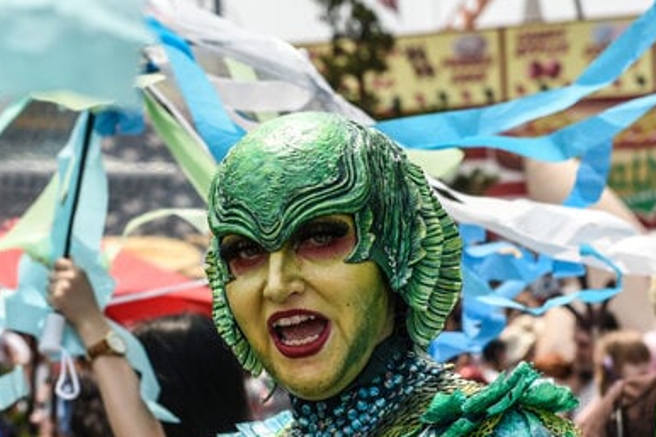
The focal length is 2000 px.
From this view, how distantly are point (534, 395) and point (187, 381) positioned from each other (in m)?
2.00

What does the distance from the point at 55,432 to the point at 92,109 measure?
3.56 m

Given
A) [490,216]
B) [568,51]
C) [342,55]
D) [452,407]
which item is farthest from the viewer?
[568,51]

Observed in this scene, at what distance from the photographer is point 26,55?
122 centimetres

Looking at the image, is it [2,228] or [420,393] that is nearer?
[420,393]

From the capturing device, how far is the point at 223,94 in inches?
157

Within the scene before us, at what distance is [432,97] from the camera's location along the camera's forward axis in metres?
29.3

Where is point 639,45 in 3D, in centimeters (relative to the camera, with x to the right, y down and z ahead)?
(56, -31, 362)

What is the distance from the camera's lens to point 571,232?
385cm

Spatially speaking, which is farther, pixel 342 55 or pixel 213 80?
pixel 342 55

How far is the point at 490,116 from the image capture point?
12.7ft

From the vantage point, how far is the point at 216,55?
409 centimetres

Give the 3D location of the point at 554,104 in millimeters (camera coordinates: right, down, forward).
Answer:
(428, -214, 3789)

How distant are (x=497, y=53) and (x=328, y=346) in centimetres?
2665

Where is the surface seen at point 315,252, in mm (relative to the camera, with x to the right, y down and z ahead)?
(-16, 43, 2518)

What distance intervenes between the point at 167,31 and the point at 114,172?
81cm

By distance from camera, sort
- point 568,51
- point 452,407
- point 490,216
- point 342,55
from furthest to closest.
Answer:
point 568,51 → point 342,55 → point 490,216 → point 452,407

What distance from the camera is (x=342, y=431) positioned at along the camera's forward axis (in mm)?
2594

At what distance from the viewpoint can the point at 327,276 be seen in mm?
2501

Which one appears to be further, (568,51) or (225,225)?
(568,51)

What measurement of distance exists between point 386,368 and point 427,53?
2711cm

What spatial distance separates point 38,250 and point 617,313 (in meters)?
8.08

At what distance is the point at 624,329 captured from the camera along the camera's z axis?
11696mm
